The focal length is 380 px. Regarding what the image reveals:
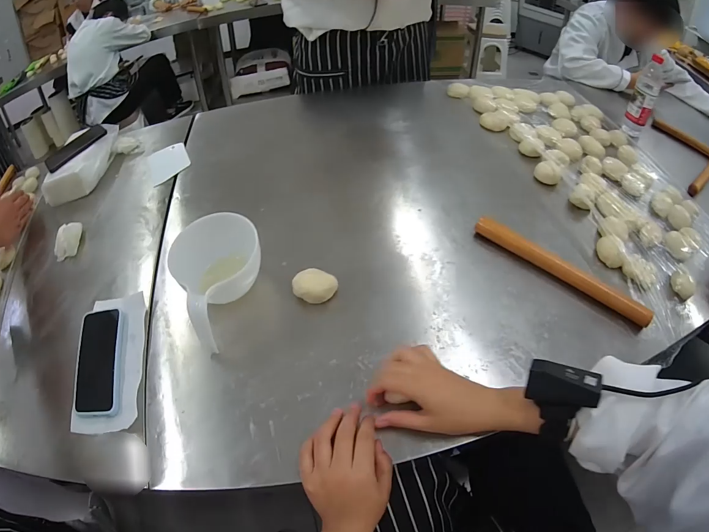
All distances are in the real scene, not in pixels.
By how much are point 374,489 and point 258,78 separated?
2.149m

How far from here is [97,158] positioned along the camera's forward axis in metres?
0.608

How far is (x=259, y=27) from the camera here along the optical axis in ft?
7.236

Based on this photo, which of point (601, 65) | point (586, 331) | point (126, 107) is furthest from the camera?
point (126, 107)

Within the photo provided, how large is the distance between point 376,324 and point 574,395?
24.4cm

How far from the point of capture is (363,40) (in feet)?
2.405

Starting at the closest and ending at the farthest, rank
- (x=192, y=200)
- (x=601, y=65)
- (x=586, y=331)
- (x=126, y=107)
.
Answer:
(x=586, y=331) → (x=192, y=200) → (x=601, y=65) → (x=126, y=107)

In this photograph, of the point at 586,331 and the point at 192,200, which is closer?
the point at 586,331

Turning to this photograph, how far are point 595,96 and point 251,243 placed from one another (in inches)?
41.90

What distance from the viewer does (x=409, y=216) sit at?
1.799 feet

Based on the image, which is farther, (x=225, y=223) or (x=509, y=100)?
(x=509, y=100)

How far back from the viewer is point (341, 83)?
2.671 ft

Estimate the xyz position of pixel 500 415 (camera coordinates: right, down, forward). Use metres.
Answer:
(0.131, 0.142, 0.309)

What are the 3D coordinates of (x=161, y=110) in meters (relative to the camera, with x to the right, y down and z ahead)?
(-1.139, -0.861, 1.820)

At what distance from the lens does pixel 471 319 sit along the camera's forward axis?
17.32 inches

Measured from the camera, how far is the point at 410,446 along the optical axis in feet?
1.148

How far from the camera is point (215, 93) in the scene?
88.36 inches

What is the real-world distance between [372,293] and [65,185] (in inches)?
25.21

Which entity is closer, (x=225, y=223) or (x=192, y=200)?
(x=225, y=223)

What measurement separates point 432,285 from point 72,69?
5.845 feet

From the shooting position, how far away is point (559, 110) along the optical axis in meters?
0.728

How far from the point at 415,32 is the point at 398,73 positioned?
0.117 m

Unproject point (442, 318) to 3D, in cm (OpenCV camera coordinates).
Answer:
(10.5, 6.5, 44.1)
